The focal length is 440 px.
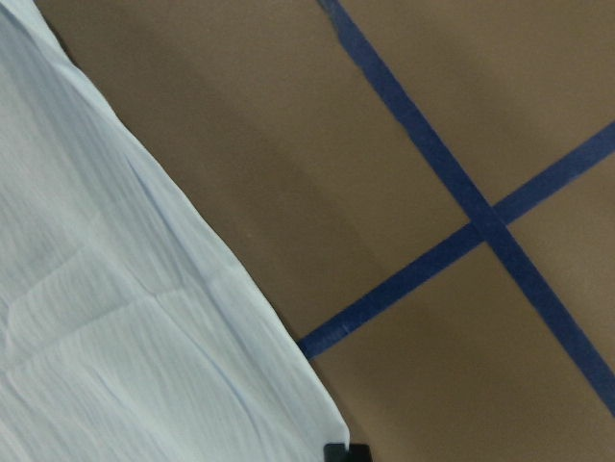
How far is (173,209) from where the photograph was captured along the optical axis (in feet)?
0.608

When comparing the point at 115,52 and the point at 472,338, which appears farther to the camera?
the point at 115,52

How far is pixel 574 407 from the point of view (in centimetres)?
18.3

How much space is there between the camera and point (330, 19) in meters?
0.196

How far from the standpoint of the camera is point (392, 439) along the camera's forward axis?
193mm

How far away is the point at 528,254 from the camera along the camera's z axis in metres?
0.185

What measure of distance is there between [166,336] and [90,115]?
10.0 cm

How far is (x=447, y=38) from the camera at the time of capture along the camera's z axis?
7.43 inches

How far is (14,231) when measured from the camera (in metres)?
0.201

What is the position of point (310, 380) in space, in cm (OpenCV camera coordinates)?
(0.1, 5.8, 17.0)

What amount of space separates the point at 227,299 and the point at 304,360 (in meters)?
0.040

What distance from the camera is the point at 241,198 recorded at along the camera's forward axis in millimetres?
202

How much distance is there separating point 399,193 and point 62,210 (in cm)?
14.7

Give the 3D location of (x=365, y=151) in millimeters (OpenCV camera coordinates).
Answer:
(25, -34, 194)

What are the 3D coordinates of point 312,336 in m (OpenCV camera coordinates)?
(0.002, 0.047, 0.198)

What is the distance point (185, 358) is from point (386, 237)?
0.326 feet

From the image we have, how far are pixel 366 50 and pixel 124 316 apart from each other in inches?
6.11

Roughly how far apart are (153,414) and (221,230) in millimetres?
84

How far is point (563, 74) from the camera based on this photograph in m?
0.182
